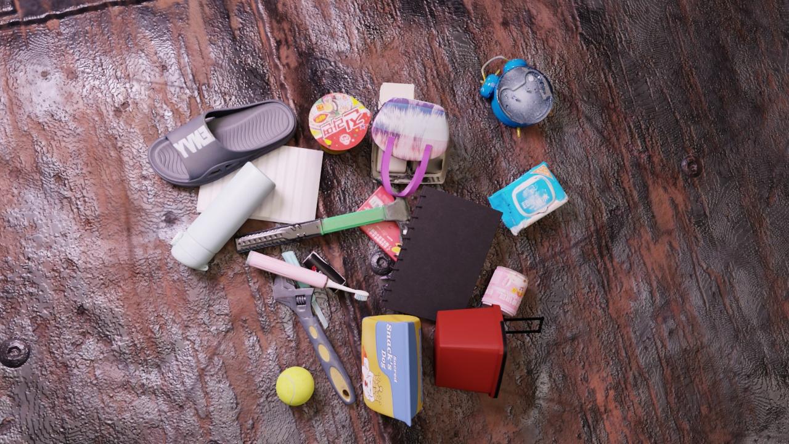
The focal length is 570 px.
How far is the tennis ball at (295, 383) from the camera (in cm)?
98.4
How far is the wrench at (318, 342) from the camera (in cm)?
101.5
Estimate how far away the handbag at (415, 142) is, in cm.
98.7
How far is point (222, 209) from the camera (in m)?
0.949
